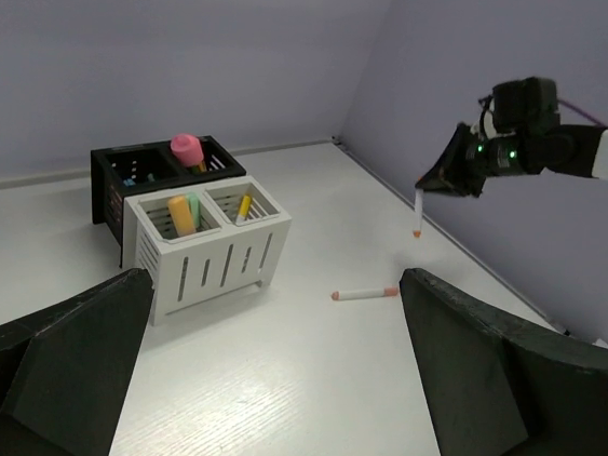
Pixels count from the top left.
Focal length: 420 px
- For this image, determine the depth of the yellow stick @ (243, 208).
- roughly 60.7 centimetres
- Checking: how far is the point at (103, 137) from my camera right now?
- roughly 73.2 centimetres
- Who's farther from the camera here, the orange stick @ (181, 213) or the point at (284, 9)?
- the point at (284, 9)
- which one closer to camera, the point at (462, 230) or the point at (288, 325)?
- the point at (288, 325)
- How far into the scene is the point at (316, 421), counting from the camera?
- roughly 49.5 centimetres
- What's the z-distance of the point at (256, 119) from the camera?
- roughly 92.8 centimetres
